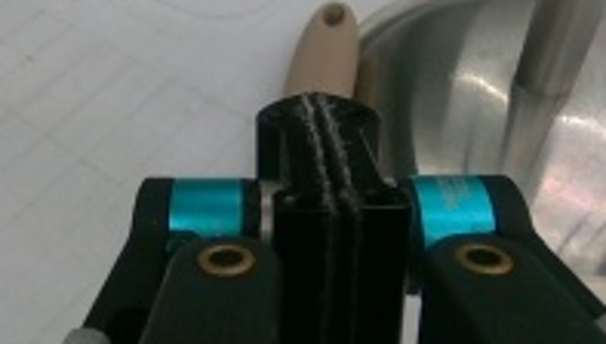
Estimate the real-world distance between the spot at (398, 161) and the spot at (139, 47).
12cm
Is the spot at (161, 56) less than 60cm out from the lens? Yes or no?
yes
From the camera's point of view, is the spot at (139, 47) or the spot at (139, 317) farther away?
the spot at (139, 47)
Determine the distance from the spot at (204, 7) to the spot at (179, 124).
7cm
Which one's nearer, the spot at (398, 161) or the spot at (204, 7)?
the spot at (398, 161)
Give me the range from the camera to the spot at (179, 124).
24cm
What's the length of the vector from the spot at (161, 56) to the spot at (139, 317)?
20cm
